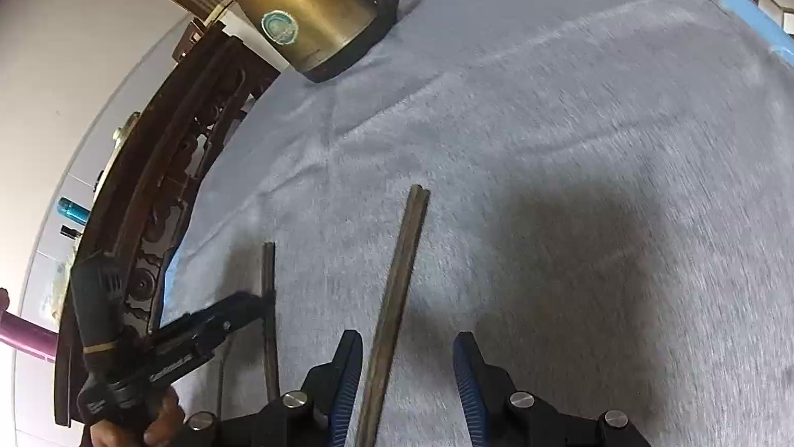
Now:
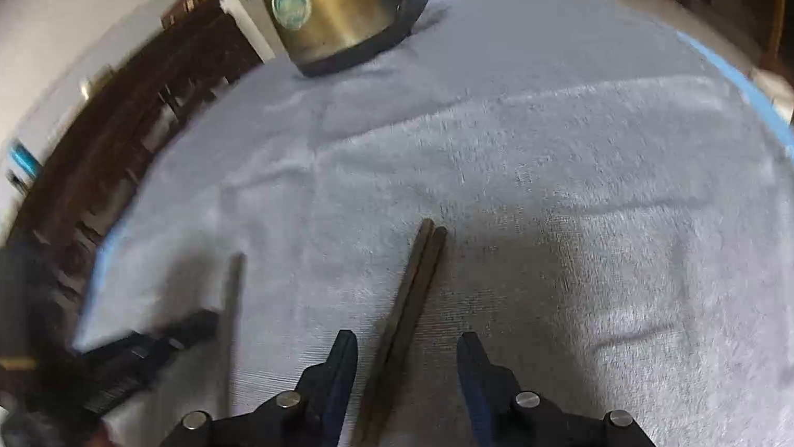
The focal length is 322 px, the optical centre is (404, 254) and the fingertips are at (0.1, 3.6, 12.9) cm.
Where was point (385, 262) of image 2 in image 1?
[386, 226]
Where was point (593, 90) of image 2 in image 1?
[557, 35]
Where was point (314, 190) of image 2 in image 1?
[329, 180]
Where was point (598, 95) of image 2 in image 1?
[563, 38]
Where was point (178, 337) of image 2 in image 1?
[229, 319]
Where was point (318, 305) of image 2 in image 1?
[340, 273]
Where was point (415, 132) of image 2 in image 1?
[403, 112]
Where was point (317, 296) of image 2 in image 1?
[339, 265]
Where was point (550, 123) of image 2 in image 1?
[517, 76]
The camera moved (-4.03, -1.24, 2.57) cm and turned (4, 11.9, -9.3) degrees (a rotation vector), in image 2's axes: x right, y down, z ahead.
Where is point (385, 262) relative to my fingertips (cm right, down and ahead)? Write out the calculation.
Same point in image 1: (386, 226)
Lens distortion: small
Without the rotation = (386, 226) rotated by (-4, -11.9, 9.3) degrees = (321, 240)
Shift in x = 321 - 385 = -64 px
Pixels from centre = 321 - 404 = -83 px
Depth = (focal length * move right - pixels from centre * move ahead) / shift = (322 * (-4.03) - (-83) * 2.57) / (-64) = (-1297.66 - (-213.31)) / (-64) = -1084.35 / (-64) = 16.9 cm
Right of the camera = (x - centre x) * depth / focal length = (385 - 404) * 16.9 / 322 = -1.0 cm
Down from the camera = (y - centre y) * depth / focal length = (262 - 254) * 16.9 / 322 = 0.4 cm
From the fingertips = (right, down, depth) - fingertips = (-1.0, 0.4, 16.9) - (0.1, 3.6, 12.9) = (-1.1, -3.2, 4.0) cm
If I closed now, would that point be between the fingertips? no
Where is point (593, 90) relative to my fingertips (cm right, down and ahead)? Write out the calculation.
Same point in image 1: (557, 35)
Lens distortion: large, but it mostly cancels out here
Without the rotation = (557, 35) rotated by (-4, -11.9, 9.3) degrees = (504, 101)
Shift in x = 504 - 593 = -89 px
Pixels from centre = 504 - 404 = 100 px
Depth = (focal length * move right - pixels from centre * move ahead) / shift = (322 * (-4.03) - 100 * 2.57) / (-89) = (-1297.66 - 257) / (-89) = -1554.66 / (-89) = 17.5 cm
Right of the camera ≈ 13.3 cm
Down from the camera ≈ -11.6 cm
From the fingertips = (right, down, depth) - fingertips = (13.3, -11.6, 17.5) - (0.1, 3.6, 12.9) = (13.2, -15.2, 4.6) cm
If I closed now, would that point be between the fingertips? no
